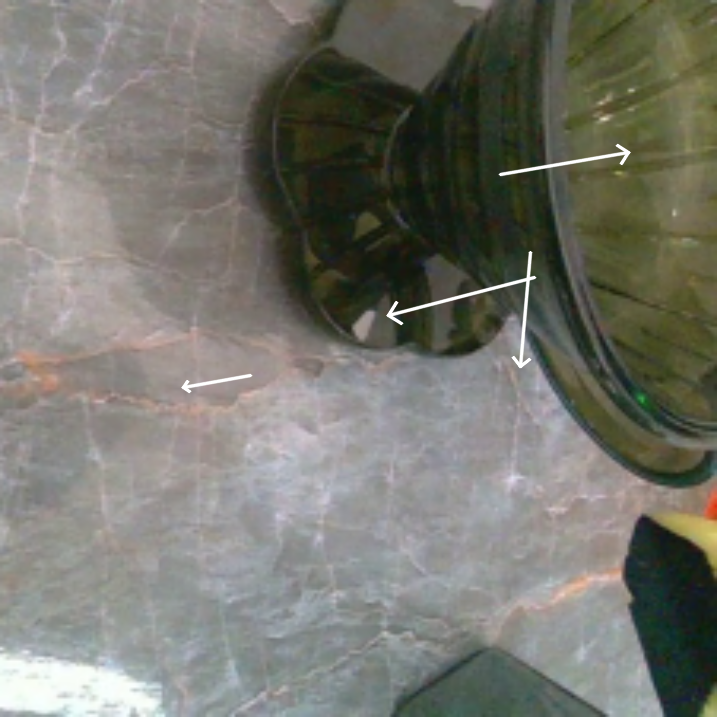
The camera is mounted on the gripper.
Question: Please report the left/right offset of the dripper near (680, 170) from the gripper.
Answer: Right: 9.0 cm.

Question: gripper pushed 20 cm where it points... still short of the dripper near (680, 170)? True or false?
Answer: False.

